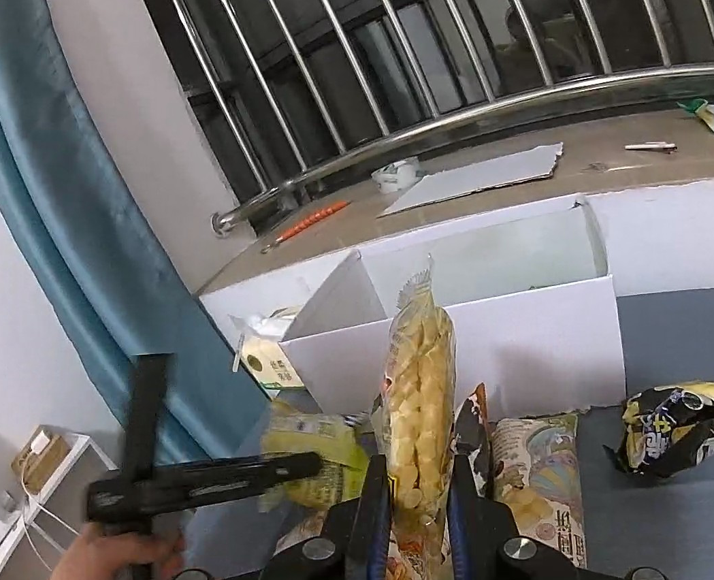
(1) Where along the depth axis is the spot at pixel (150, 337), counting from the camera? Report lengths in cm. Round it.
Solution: 69
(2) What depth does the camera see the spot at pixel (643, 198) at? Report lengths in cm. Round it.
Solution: 36
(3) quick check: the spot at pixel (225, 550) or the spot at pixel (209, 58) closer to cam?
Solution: spot at pixel (225, 550)
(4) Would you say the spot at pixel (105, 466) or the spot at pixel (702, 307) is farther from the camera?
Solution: spot at pixel (105, 466)
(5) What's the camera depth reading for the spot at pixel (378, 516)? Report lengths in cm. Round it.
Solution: 8
